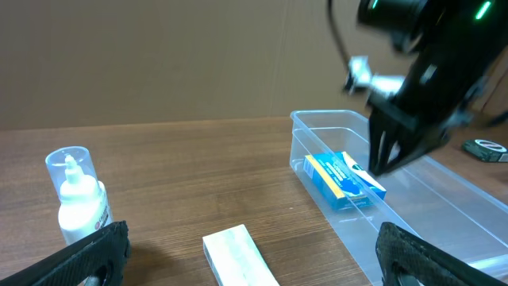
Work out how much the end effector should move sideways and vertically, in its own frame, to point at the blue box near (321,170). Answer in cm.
right: 9.4 / down: 11.9

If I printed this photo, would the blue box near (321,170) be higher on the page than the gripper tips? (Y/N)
Y

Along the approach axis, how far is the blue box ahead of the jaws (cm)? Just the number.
23.6

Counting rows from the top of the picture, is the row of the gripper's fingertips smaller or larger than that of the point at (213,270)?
smaller

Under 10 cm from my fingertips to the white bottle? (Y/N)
N

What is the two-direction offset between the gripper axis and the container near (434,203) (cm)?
right: 22.9 / down: 13.9

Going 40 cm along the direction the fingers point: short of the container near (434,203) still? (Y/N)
N

